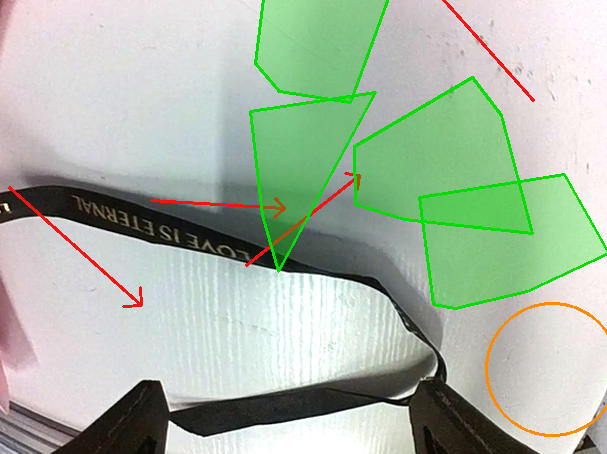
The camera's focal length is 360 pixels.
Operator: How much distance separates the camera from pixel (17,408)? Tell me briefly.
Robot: Pixel (17,408) sits about 0.241m away.
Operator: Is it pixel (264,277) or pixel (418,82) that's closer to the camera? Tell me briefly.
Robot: Pixel (418,82) sits closer.
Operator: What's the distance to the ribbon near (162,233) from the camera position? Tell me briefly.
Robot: The camera is 0.176m from the ribbon near (162,233).
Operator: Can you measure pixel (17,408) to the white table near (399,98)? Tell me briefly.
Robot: ~0.417m
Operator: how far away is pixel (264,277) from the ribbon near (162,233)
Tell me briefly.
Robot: About 0.059m.
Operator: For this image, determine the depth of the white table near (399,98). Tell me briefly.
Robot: The depth is 0.160m.
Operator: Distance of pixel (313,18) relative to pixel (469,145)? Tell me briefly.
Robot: About 0.099m.
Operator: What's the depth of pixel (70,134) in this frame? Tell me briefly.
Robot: Pixel (70,134) sits about 0.176m away.
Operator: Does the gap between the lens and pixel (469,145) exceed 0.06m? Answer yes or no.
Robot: yes
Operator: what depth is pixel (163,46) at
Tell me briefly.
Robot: I'd estimate 0.162m.
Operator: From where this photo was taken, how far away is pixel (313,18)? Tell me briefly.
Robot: The camera is 0.154m from pixel (313,18).
